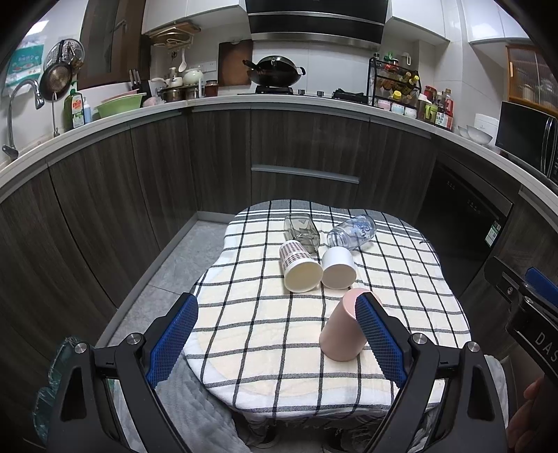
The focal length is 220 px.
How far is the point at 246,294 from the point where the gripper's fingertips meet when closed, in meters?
0.272

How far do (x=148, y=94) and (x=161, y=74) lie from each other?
0.922 feet

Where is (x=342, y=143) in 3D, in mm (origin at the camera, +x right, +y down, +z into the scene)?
(331, -470, 968)

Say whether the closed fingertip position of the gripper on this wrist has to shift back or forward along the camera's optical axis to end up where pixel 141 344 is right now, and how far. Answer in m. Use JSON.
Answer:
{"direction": "back", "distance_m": 0.066}

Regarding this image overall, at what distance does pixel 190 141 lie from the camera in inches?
43.19

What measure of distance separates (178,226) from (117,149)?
0.650 m

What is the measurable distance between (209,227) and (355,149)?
1.021 m

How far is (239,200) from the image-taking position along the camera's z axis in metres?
1.279

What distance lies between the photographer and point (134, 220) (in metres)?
0.797

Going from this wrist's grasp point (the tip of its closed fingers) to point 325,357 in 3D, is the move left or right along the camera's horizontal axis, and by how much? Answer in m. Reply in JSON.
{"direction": "right", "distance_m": 0.075}

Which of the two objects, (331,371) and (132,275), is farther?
(132,275)

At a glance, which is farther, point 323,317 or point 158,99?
point 158,99

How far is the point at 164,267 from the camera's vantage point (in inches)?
42.64

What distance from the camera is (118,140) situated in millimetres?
593

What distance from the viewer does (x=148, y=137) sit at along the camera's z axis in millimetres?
759

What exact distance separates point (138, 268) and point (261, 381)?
879 mm

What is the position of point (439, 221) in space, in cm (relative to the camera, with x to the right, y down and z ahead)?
(79.2, -7.5, 82.4)

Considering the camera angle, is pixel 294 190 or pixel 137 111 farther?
pixel 294 190

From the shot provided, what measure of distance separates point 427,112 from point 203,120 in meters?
1.282

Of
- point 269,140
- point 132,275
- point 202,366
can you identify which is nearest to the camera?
point 202,366

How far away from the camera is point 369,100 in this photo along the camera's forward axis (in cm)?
110.6

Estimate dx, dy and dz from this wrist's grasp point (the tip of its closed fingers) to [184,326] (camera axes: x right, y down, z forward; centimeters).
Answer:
(-4.4, 0.8, -4.1)

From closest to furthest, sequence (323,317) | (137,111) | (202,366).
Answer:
(202,366) → (323,317) → (137,111)

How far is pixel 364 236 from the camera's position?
47.5cm

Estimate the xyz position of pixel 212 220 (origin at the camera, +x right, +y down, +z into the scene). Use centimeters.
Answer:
(-43.9, -11.4, 141.7)

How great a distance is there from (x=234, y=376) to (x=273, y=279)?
20.6 cm

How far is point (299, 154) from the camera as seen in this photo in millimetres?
1051
